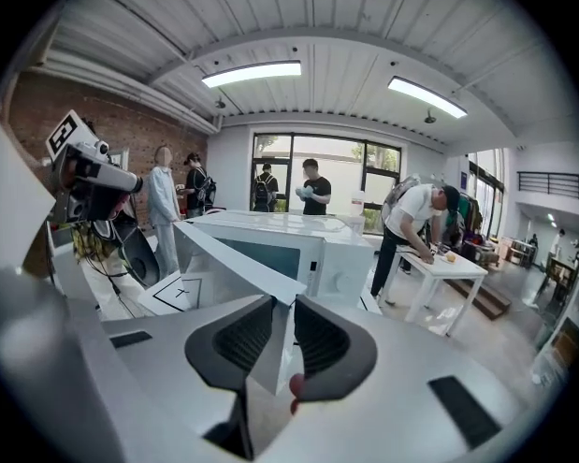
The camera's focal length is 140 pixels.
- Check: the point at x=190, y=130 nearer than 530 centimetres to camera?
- yes
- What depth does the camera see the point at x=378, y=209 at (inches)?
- ~124.4 inches
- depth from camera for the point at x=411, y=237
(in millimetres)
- ~1032 millimetres
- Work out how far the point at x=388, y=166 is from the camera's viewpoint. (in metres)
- ~2.810 metres
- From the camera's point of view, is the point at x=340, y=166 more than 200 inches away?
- no
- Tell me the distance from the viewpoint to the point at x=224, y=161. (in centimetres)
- ~298.6 centimetres
